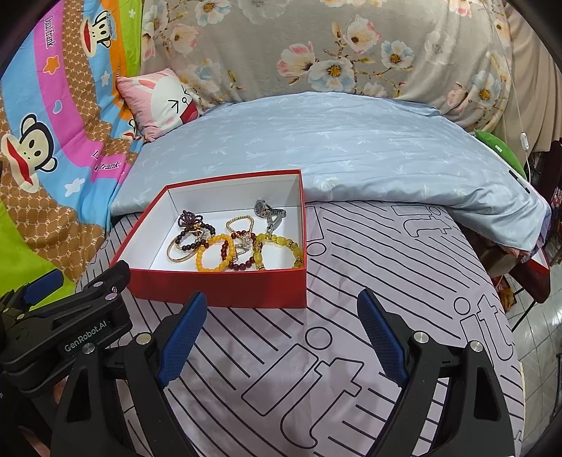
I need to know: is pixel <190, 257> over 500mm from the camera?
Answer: no
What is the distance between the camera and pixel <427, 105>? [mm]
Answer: approximately 743mm
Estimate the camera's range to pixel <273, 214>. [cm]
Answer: approximately 32.8cm
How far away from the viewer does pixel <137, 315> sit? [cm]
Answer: approximately 21.8cm
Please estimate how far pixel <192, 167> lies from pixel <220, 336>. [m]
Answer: approximately 0.361m
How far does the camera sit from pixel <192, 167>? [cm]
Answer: approximately 42.3cm
